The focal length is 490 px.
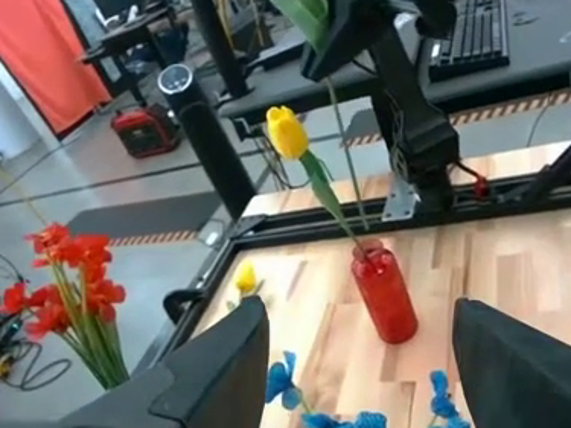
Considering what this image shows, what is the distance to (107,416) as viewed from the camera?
60 millimetres

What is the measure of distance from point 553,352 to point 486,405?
0.018 m

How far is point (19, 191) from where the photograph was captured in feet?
15.093

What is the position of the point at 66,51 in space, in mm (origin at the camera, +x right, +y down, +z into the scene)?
(-2360, -1760, 5552)

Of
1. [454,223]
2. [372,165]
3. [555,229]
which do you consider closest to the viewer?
[555,229]

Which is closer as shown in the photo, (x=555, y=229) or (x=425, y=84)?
(x=555, y=229)

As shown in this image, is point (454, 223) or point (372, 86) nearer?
point (454, 223)

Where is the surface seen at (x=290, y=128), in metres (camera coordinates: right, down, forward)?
(0.005, -0.071, 0.418)

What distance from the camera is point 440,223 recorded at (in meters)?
0.737

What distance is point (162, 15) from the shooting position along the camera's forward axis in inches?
158.23

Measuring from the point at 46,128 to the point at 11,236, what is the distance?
2.141 metres

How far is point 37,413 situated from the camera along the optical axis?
2129 mm

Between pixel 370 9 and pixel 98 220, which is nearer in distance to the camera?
pixel 370 9

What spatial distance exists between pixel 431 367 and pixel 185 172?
10.753 ft

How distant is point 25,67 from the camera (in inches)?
209.04

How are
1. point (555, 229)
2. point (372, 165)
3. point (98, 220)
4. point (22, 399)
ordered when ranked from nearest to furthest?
point (555, 229) < point (22, 399) < point (372, 165) < point (98, 220)

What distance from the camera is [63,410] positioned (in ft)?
6.802

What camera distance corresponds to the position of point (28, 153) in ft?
18.966

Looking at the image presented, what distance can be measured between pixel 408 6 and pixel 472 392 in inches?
13.82

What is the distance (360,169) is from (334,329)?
6.829 ft

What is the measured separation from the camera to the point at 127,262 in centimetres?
290.9

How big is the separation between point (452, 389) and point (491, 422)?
470mm

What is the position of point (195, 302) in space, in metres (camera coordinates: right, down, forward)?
(-0.142, 0.142, 0.794)
